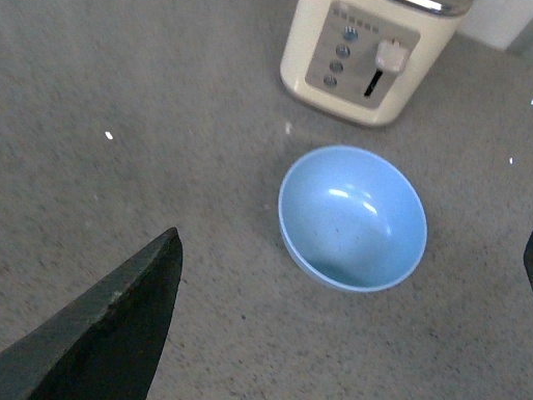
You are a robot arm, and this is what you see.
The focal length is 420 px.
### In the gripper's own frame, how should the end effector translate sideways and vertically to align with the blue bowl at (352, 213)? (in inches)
1.2 in right, 7.3 in down

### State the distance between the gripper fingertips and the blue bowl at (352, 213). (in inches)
approximately 12.4 in

